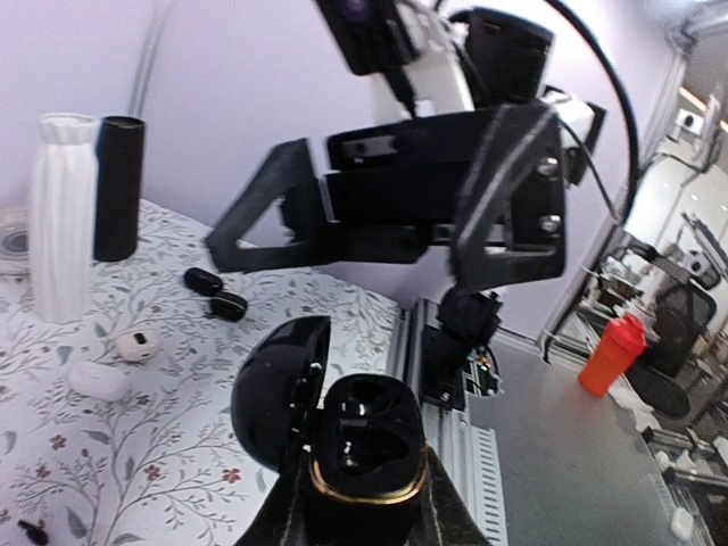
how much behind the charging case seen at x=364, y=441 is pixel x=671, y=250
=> 541 mm
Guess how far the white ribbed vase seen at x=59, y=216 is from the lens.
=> 319 mm
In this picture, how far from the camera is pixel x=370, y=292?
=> 735 mm
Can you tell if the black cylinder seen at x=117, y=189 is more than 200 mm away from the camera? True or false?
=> true
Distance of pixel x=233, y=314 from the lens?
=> 513 mm
